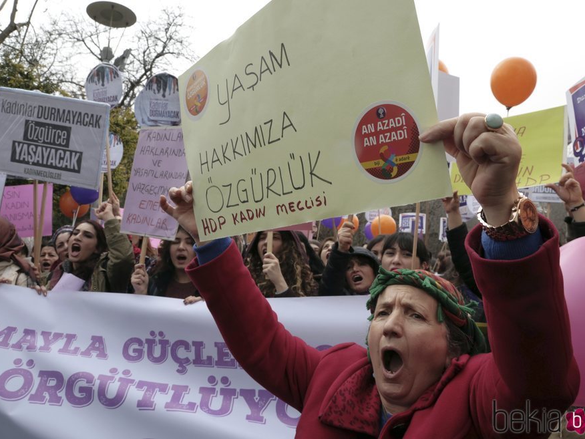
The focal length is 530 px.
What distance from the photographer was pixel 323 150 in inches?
62.3

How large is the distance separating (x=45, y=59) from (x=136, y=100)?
1607cm

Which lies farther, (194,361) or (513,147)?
(194,361)

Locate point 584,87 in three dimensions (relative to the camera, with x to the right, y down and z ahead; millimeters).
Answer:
(2285, -1030, 4188)

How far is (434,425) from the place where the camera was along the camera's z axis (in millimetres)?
1308

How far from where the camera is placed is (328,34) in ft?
5.22

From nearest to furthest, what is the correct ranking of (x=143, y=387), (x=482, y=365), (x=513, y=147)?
(x=513, y=147)
(x=482, y=365)
(x=143, y=387)

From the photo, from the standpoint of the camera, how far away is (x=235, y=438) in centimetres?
262

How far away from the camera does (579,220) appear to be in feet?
9.60

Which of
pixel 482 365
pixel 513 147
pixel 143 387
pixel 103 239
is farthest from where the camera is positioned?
pixel 103 239

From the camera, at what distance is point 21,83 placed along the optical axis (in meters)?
13.4

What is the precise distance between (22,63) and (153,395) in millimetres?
14297

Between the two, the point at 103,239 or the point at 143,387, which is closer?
the point at 143,387

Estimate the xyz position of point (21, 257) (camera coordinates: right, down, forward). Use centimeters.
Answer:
(-230, 32, 445)

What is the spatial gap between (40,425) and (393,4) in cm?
273

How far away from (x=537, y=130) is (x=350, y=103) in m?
2.29

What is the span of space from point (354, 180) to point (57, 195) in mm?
12847

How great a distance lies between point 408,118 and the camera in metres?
1.37

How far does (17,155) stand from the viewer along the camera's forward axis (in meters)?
3.86

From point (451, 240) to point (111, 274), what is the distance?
2.31 metres

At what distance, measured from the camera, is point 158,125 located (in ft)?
12.4

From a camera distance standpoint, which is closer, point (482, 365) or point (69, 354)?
point (482, 365)

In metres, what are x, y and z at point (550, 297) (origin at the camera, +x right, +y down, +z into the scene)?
(0.53, 0.16, 1.09)
